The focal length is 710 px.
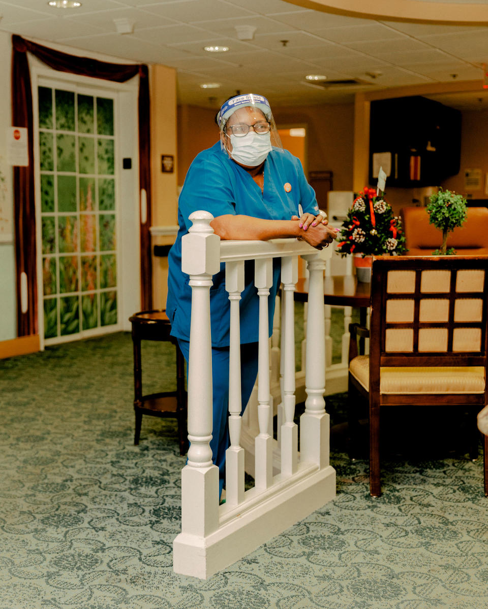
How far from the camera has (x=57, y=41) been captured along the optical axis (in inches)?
239

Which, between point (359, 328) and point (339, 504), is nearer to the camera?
point (339, 504)

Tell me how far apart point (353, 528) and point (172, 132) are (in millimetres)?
5669

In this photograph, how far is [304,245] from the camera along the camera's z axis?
2.66 m

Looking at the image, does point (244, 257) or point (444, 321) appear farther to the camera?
point (444, 321)

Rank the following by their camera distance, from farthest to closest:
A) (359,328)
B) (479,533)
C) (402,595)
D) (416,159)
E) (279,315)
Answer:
(416,159) > (279,315) > (359,328) > (479,533) > (402,595)

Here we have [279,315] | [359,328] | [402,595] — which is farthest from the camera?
[279,315]

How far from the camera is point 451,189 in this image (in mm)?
10922

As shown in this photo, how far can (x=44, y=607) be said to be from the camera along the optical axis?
2.00 metres

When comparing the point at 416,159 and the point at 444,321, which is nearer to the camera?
the point at 444,321

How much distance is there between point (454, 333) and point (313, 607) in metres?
1.20

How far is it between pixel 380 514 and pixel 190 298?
108 centimetres

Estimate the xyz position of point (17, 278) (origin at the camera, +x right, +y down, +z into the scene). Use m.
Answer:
(-1.87, -0.22, 5.83)

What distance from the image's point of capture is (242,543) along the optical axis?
91.0 inches

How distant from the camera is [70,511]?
268 centimetres

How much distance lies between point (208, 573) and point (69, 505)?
80 centimetres

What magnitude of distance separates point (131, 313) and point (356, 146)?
4.10m

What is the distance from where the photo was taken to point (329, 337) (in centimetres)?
448

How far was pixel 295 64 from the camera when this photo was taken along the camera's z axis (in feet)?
24.0

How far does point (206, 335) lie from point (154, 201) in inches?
210

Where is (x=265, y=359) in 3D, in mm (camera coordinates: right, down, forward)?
(74, 187, 2426)

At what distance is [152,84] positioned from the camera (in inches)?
282

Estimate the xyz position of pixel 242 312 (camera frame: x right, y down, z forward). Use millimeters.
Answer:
(-4, 29, 2488)
